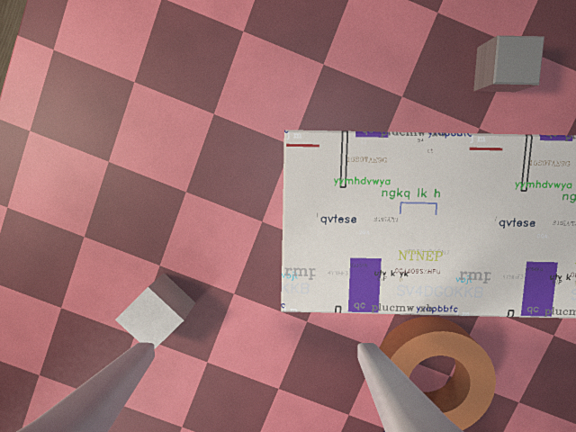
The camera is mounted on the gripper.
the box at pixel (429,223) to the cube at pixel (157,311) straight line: 13.4 centimetres
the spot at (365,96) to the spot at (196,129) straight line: 8.8 centimetres
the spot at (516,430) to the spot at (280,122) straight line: 21.9 centimetres
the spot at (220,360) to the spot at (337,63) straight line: 17.2 centimetres
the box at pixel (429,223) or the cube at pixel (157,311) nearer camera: the box
